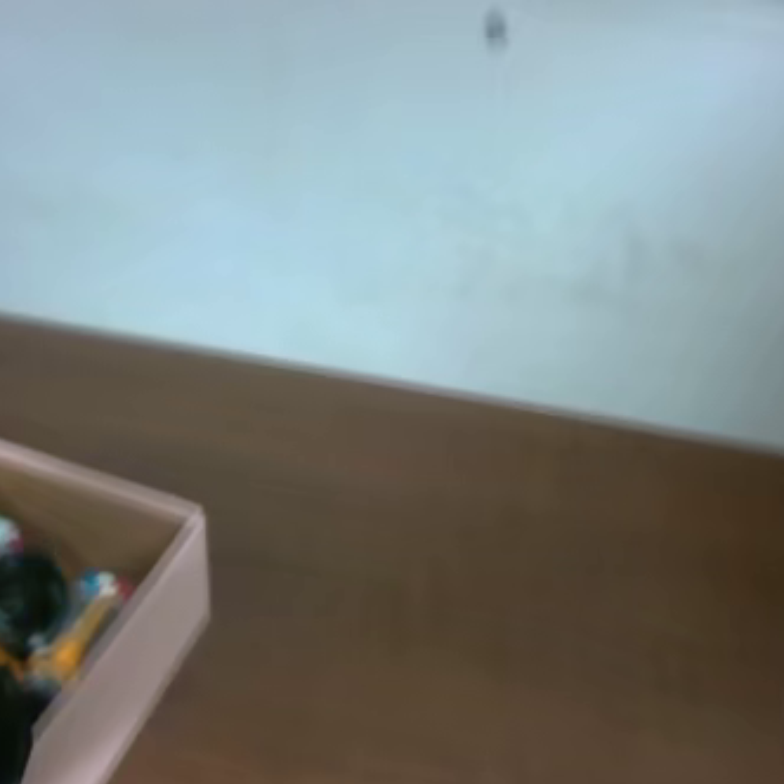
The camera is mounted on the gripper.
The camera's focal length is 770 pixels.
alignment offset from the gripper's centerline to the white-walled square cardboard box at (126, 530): left by 17.8 centimeters and down by 20.1 centimeters
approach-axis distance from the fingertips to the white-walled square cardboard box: 35.3 centimeters
